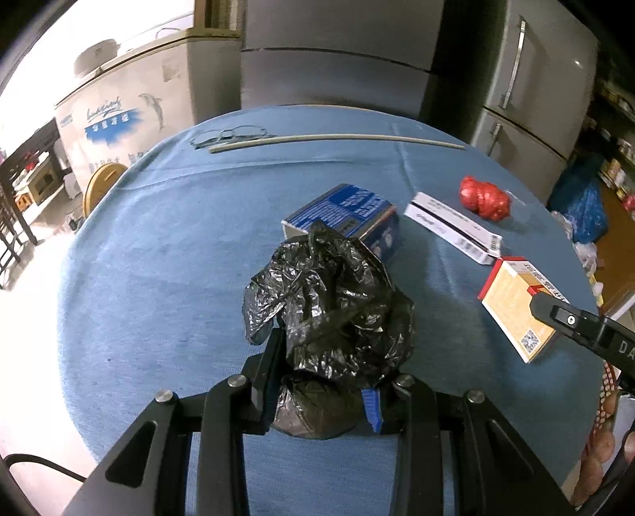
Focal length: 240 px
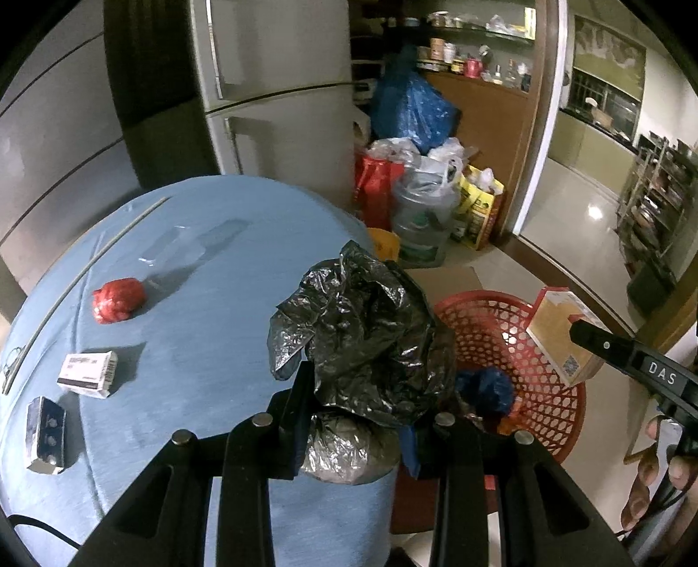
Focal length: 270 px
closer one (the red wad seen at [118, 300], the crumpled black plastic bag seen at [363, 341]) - The crumpled black plastic bag
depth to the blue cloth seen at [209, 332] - 23.5 cm
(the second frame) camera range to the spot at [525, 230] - 137.4 cm
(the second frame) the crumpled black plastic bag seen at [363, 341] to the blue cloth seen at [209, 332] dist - 20.2 cm
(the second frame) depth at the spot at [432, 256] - 105.8 cm
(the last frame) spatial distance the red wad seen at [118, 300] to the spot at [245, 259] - 16.6 cm
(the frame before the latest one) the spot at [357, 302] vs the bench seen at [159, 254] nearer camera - The spot at [357, 302]
